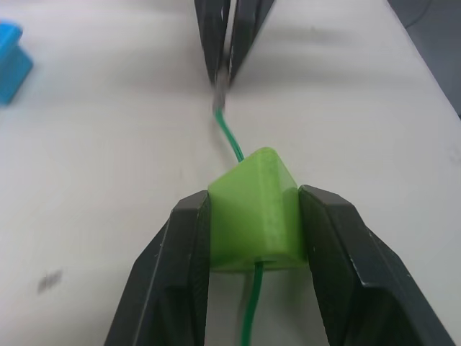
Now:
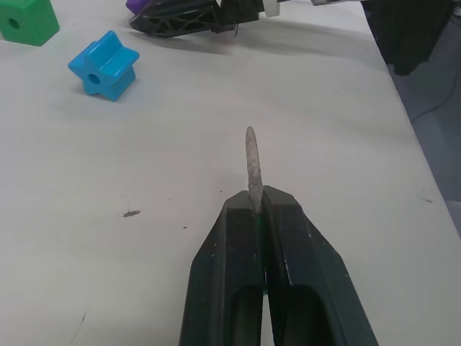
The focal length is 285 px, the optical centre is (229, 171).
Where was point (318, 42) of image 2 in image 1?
out of view
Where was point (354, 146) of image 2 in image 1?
[348, 85]
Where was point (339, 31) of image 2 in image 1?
out of view
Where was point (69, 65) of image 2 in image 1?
out of view
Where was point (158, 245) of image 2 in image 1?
[97, 288]
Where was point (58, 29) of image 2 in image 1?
out of view
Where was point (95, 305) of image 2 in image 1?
out of view
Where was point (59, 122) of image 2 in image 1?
out of view
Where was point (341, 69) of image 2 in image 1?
out of view
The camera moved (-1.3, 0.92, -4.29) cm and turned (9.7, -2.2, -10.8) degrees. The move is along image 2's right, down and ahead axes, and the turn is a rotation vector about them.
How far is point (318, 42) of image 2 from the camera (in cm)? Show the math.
In image 1: out of view, so can't triangulate
Depth ≈ 25.5 cm
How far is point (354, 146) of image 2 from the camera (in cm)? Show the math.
In image 1: (348, 85)
Lens distortion: small
With the camera's turn undone = (348, 85) rotated by (-9.7, 2.2, 10.8) degrees = (367, 158)
Parallax in x = 367 − 354 = 13 px
Pixels from centre = 367 − 229 = 138 px
Depth = (focal length × move right − pixels from centre × move ahead) / parallax = (285 × (-1.3) − 138 × (-4.29)) / 13 = (-370.5 − (-592.02)) / 13 = 221.52 / 13 = 17.0 cm
